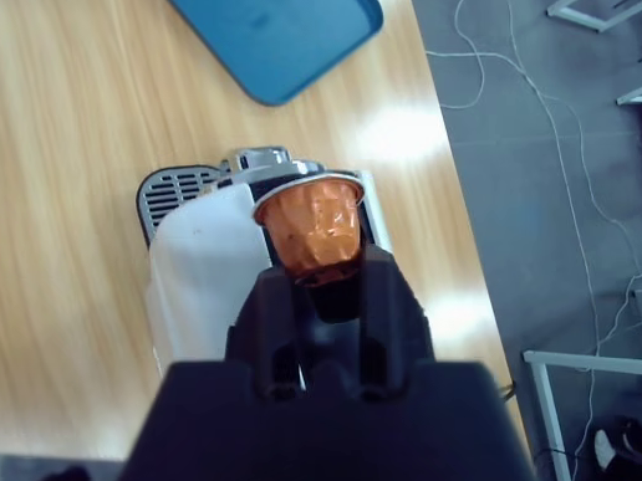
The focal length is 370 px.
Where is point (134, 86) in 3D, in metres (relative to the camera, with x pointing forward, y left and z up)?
(0.328, 0.157, 0.130)

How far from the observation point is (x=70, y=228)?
0.934ft

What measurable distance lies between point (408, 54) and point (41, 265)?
1.537 feet

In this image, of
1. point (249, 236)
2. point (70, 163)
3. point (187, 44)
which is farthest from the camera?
point (187, 44)

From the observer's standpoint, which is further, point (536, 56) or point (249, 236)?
point (536, 56)

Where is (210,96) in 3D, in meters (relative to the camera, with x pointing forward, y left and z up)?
(0.359, 0.102, 0.133)

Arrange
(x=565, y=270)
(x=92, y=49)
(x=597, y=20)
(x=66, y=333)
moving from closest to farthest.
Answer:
(x=66, y=333), (x=92, y=49), (x=565, y=270), (x=597, y=20)

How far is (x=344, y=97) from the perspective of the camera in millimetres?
436

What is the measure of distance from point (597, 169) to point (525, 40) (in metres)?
0.885

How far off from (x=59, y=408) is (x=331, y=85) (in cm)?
39.6

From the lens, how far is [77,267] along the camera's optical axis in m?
0.281

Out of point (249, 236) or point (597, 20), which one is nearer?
point (249, 236)

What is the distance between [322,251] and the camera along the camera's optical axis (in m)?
0.107

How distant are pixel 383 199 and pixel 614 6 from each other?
349.2 cm

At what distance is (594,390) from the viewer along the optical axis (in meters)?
1.866

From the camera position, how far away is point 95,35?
1.051 feet

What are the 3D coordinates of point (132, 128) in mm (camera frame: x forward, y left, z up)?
(321, 157, 93)

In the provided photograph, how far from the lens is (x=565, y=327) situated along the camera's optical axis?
1.849 m

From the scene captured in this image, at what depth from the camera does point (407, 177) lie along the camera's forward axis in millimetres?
463

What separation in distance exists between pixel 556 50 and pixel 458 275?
8.089 ft

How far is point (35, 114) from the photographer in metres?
0.288

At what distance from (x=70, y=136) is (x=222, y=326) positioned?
24.8 cm

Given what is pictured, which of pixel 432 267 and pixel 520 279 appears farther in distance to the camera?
pixel 520 279
